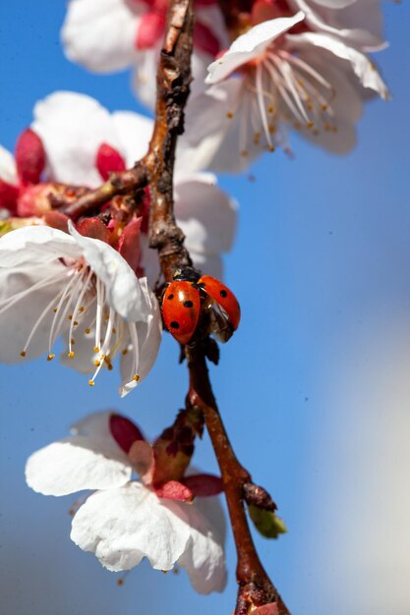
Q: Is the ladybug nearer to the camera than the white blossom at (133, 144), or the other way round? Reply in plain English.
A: Closer: the ladybug
